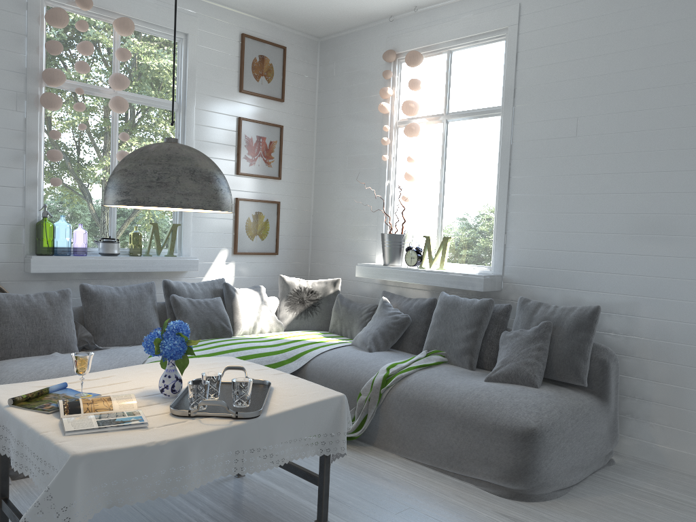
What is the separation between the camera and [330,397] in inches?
116

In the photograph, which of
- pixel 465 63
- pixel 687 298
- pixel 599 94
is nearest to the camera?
pixel 687 298

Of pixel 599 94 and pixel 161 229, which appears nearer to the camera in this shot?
pixel 599 94

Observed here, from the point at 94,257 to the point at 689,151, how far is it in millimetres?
4611

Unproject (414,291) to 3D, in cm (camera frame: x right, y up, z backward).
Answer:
(65, -19, -584)

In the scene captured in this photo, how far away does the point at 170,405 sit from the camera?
2.60 meters

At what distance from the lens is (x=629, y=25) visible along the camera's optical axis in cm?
438

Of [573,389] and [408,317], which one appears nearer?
[573,389]

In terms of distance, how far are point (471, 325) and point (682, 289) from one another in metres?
1.47

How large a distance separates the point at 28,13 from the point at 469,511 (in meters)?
4.80

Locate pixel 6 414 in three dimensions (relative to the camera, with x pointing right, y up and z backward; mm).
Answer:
(-1414, -589, -2495)

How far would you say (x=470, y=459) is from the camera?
12.3ft

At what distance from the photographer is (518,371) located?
4098mm

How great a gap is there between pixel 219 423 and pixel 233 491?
1184mm

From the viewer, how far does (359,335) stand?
519 centimetres

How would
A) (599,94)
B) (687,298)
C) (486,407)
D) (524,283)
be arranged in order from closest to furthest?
(486,407) → (687,298) → (599,94) → (524,283)

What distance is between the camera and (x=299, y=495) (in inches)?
136

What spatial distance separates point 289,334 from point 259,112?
94.0 inches

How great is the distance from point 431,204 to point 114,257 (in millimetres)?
2917

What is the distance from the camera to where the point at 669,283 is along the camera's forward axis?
13.8 ft

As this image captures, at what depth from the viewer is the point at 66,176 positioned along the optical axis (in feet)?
16.6

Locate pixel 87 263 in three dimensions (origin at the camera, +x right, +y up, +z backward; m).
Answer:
(-2.17, 0.07, -5.01)
